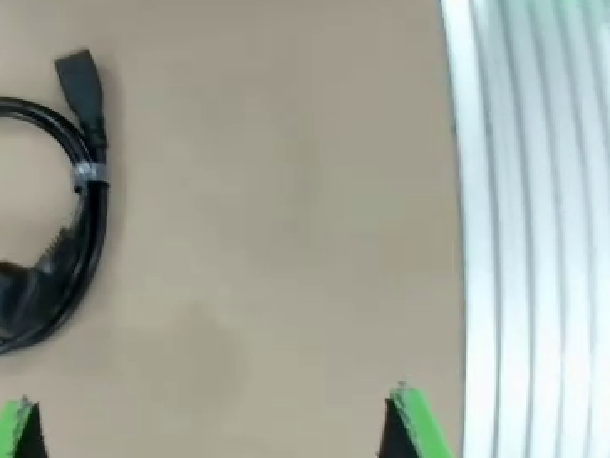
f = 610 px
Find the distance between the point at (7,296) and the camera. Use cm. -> Its depth is about 29.1 cm.
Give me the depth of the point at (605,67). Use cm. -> Looks like 51.7 cm.
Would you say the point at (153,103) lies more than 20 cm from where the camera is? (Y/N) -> Y
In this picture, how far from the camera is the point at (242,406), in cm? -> Its depth is about 32.2 cm.
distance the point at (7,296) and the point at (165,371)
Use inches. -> Around 3.8 in, point to point.
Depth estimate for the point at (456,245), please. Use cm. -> It's about 33.9 cm away.
